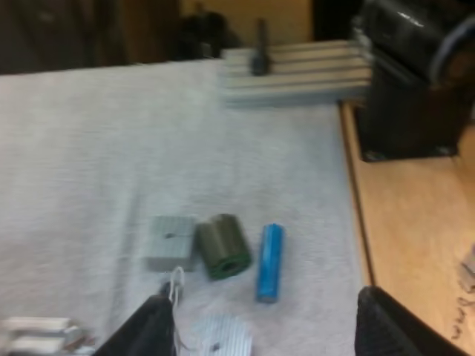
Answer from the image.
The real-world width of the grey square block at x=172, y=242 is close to 3.9 cm.
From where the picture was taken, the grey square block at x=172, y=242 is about 36.4 cm away.
